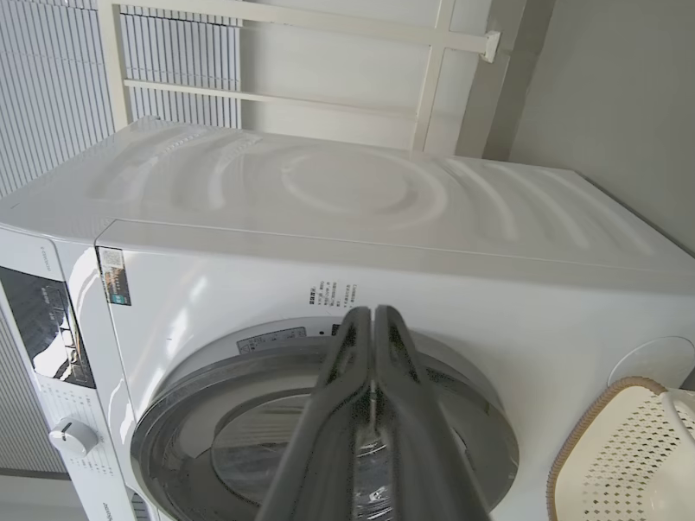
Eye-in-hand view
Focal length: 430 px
### Depth check: is the point at (27, 87) in front of the point at (545, 305) from the camera's point of view? Reply YES or NO.
NO.

### Estimate the camera's range to the point at (149, 443). [centimetres] A rough figure will do.
47 cm.

### How far does the point at (432, 14) lie from the point of view of this shot (centimetres)? A rough figure will do.
110 cm.

### In this picture, how far from the camera is the point at (415, 279) (centimetres)? A rough figure will do.
42 cm.

### Could you check if the point at (179, 79) is closer to the camera than 300 cm? Reply YES or NO.
YES.

### Could you estimate how far the point at (175, 104) is from the camera (centimetres)? A rough figure will do.
121 cm.

